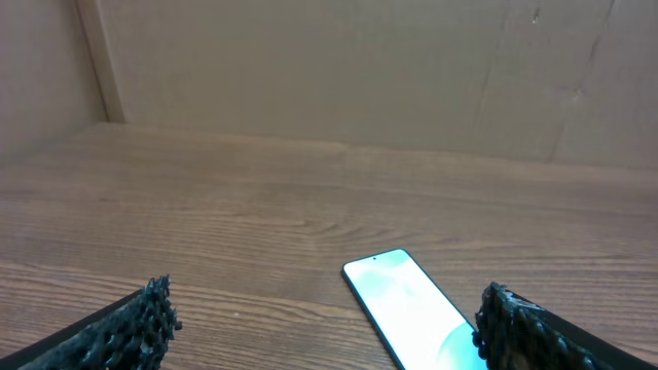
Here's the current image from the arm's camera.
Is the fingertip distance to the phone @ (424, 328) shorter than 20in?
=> Yes.
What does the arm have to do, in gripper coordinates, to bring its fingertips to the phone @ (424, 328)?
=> 3.1in right; 6.1in down; 5.0in forward.
